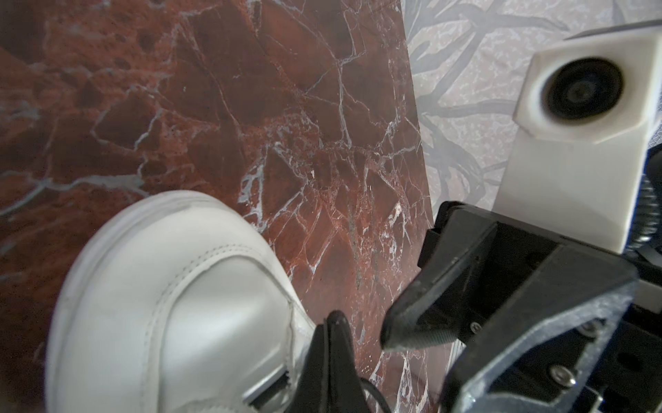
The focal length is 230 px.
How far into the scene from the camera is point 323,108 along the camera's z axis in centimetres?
21.6

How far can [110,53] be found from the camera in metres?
0.100

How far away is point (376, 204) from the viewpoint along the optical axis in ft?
0.945

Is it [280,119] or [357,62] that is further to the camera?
[357,62]

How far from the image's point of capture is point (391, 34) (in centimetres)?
36.9

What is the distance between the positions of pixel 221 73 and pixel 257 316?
0.130 metres

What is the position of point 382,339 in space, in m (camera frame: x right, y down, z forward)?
(0.018, 0.043, 0.080)

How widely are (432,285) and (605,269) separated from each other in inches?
2.43

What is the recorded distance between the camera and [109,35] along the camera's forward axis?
3.93 inches

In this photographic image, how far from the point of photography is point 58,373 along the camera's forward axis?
65mm

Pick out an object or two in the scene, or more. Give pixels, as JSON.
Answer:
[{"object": "lace strand", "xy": [374, 391]}]

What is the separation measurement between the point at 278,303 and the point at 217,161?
0.083m

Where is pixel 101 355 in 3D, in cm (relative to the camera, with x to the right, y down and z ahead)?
(-6.5, 4.0, 6.5)

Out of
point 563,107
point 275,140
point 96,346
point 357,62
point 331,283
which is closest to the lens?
point 96,346

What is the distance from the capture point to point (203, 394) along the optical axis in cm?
7.6

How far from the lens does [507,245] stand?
0.373 feet

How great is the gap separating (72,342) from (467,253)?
0.453 ft

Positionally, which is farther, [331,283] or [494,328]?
[331,283]
